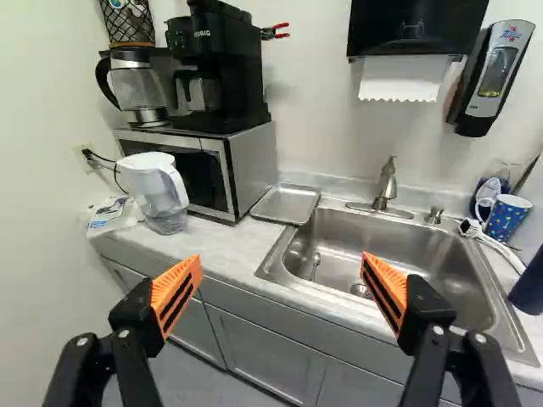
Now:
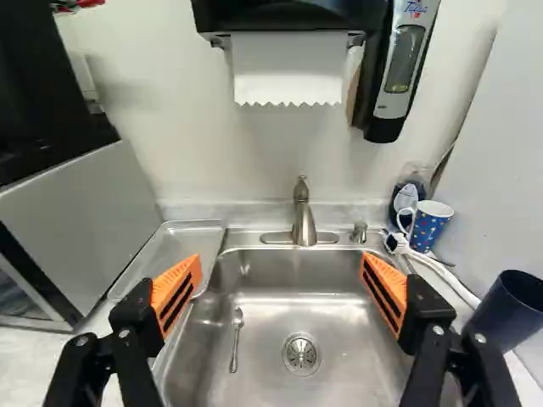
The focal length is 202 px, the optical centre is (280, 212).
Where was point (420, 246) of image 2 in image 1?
[494, 233]
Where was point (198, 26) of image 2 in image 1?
[348, 52]
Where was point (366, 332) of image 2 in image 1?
hidden
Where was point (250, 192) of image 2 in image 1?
[344, 170]
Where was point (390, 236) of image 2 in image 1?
[465, 221]
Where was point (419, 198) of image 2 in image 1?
[502, 192]
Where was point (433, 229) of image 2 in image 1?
[508, 218]
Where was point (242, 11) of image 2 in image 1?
[379, 43]
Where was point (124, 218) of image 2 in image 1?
[264, 169]
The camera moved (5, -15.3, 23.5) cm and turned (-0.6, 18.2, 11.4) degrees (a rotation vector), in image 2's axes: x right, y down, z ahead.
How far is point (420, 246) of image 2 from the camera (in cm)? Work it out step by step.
Same point in image 1: (494, 233)
Lens distortion: small
With the camera's turn undone = (494, 233) rotated by (0.6, -18.2, -11.4) degrees = (389, 199)
Disparity in y = 199 - 246 = -47 px
Pixels from centre = 199 - 212 = -13 px
Depth = (focal length * move down - pixels from centre * move ahead) / disparity = (202 * (-15.3) - (-13) * 23.5) / (-47) = (-3090.6 - (-305.5)) / (-47) = -2785.1 / (-47) = 59.3 cm
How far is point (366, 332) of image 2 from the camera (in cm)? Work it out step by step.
Same point in image 1: hidden, so can't triangulate
Estimated depth ≈ 59.9 cm
